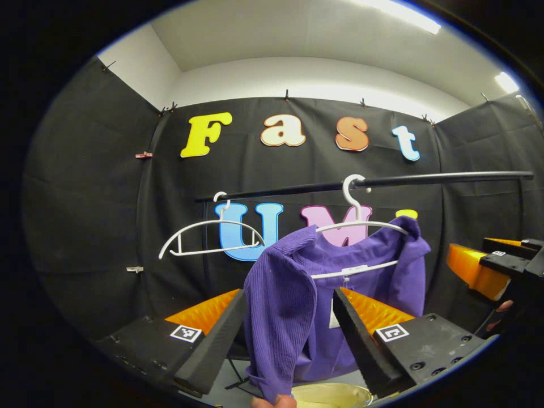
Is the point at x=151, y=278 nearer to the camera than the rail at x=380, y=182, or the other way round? rail at x=380, y=182
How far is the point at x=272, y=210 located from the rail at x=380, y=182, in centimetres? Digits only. 61.4
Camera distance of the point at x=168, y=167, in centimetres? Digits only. 88.0
